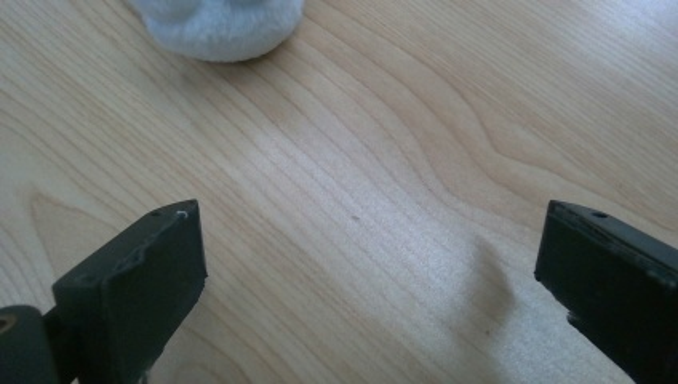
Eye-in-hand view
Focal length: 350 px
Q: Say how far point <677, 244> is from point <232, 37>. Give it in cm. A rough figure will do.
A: approximately 16 cm
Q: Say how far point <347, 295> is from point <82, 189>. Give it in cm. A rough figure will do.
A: approximately 10 cm
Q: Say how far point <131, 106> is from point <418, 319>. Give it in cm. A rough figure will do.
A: approximately 13 cm
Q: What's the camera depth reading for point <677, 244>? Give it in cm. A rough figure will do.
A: approximately 11 cm
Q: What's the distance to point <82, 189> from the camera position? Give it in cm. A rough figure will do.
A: approximately 12 cm
